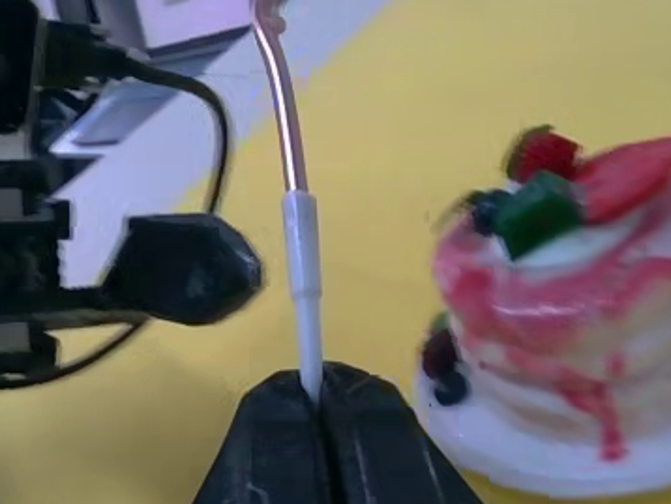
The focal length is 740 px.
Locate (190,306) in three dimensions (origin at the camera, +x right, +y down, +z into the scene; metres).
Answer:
(-0.037, 0.014, 0.182)

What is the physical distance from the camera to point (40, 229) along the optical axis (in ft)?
0.684

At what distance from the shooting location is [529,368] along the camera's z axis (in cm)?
22.6

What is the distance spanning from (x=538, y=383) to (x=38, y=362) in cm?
15.1

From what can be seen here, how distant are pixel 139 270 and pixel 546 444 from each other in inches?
5.57

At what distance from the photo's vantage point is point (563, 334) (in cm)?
21.6

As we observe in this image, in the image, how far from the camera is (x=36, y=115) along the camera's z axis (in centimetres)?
22.4

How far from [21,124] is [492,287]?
0.152 m

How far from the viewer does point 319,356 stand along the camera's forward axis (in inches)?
3.50

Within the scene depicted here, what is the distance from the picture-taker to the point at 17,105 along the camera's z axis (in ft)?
0.709

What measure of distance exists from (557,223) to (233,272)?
0.324 ft

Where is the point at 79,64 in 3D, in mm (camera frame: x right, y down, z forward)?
(-81, -59, 228)

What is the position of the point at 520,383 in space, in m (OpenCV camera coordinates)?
(0.057, 0.041, 0.234)

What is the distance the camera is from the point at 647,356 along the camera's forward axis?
218 millimetres

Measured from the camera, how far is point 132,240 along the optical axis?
192 mm

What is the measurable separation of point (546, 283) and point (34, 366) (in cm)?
15.0

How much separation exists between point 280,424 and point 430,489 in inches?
0.68

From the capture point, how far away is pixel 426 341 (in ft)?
0.950
